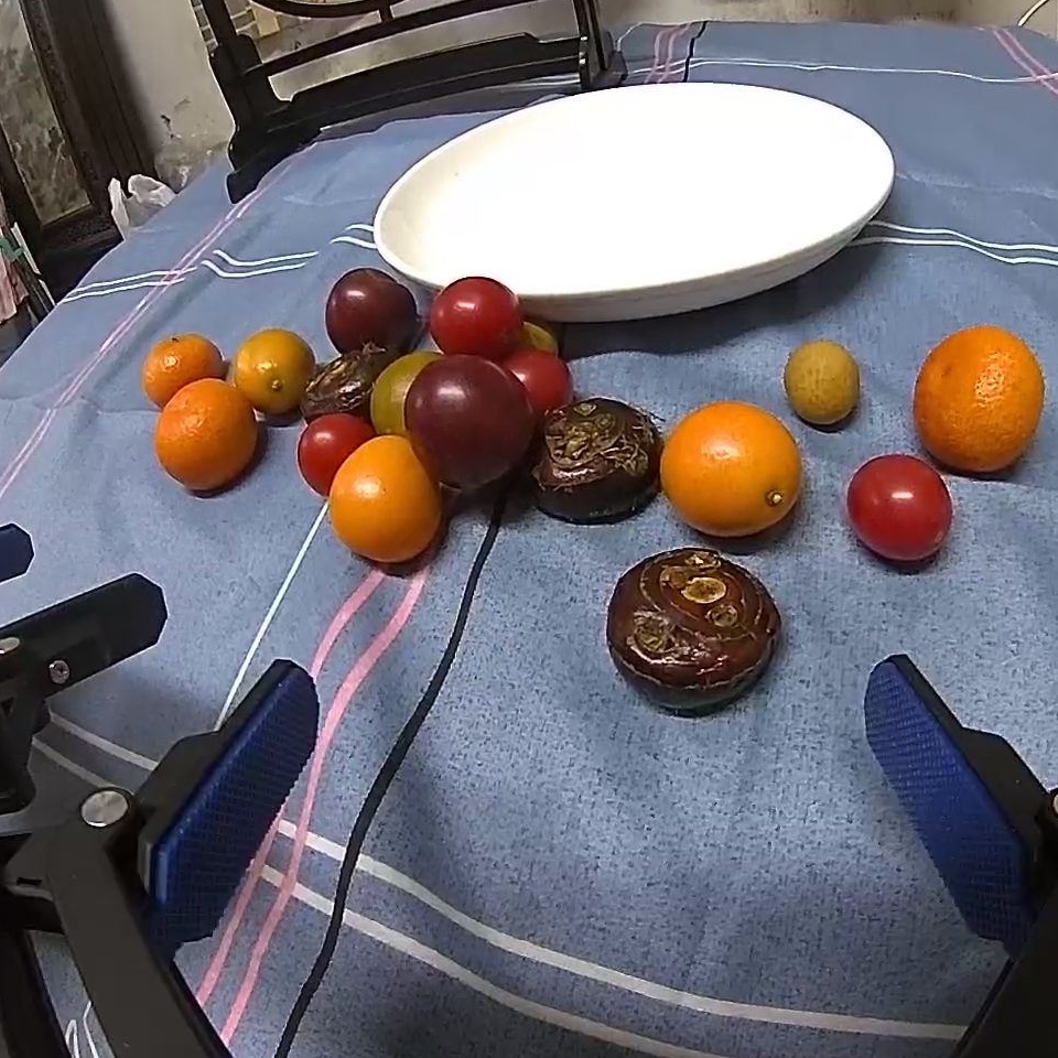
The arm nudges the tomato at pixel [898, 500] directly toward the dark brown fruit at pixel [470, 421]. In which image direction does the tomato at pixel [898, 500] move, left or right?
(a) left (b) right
a
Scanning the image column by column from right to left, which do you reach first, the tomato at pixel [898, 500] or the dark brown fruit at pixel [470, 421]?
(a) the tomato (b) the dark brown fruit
a
